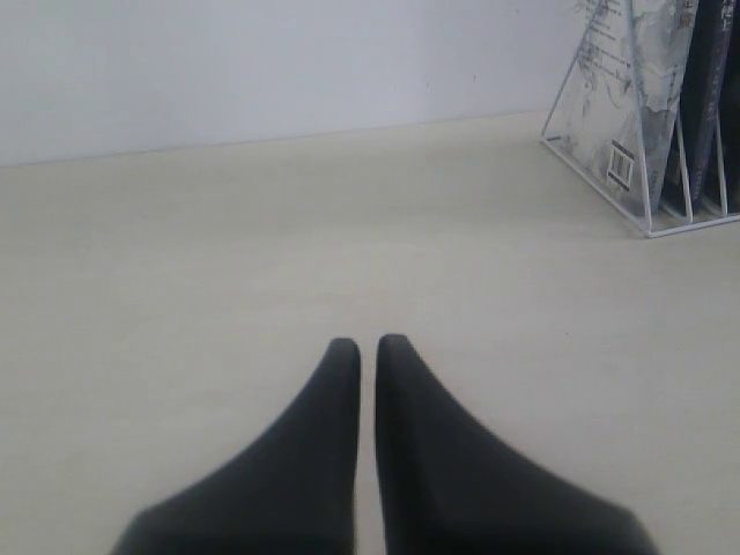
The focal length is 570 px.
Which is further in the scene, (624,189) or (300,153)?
(300,153)

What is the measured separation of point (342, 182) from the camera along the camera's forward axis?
58.0 centimetres

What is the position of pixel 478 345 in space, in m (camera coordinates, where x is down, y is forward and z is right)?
(0.061, 0.374, 0.072)

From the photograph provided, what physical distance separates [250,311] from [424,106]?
35.5 cm

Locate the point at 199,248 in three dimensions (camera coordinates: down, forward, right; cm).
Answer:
(-0.3, 50.4, -14.9)

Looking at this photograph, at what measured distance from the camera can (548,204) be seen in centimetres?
50.7

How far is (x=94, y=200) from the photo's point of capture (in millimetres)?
597

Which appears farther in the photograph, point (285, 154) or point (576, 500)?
point (285, 154)

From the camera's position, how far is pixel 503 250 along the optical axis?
45.6 cm

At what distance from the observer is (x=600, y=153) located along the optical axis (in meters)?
0.517

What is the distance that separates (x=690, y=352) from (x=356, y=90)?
1.446 ft

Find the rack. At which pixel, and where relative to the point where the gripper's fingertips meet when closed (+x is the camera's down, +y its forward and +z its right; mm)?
(648, 226), offset (-53, 339, 222)

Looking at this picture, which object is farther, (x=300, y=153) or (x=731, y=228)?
(x=300, y=153)

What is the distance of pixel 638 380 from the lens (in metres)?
0.337

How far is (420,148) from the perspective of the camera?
2.044ft

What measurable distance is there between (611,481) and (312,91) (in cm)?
50.6

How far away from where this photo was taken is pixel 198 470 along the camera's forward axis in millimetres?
317

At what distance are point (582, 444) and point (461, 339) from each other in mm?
101
